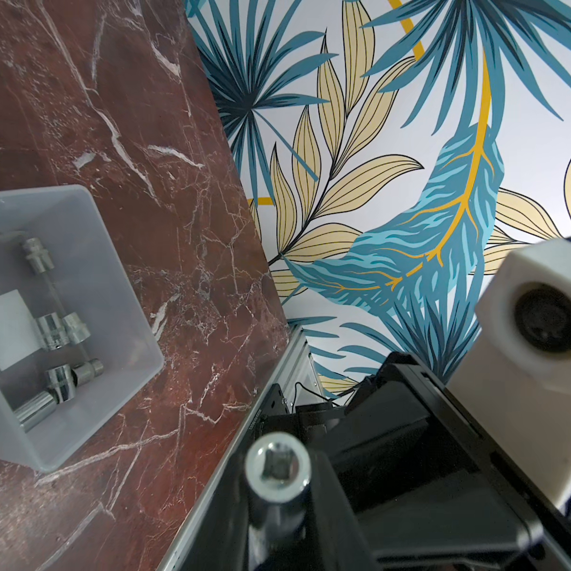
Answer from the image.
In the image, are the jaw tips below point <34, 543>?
No.
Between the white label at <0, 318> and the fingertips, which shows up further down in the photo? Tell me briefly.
The fingertips are further down in the photo.
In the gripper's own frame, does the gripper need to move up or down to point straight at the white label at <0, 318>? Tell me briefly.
It's down in the gripper's frame.
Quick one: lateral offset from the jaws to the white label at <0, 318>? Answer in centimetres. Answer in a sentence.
Compared with the fingertips, the white label at <0, 318> sits off to the side by 19.7 centimetres to the left.
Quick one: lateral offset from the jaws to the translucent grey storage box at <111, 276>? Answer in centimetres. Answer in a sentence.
Compared with the fingertips, the translucent grey storage box at <111, 276> sits off to the side by 13.0 centimetres to the left.
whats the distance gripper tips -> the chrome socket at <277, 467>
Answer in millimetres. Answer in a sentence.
Measured at the fingertips, my distance to the chrome socket at <277, 467> is 14 millimetres.
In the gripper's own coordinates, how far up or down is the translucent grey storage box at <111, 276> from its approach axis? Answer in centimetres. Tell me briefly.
It's 2.1 centimetres down in the gripper's frame.
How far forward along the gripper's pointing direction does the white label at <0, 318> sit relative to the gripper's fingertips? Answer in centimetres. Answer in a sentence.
Only counting the approach direction, the white label at <0, 318> is forward of the fingertip plane by 13.2 centimetres.
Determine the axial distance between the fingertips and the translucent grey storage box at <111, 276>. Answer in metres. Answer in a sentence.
In the pointing direction, the distance still to close between the jaws and the translucent grey storage box at <111, 276> is 0.166 metres.
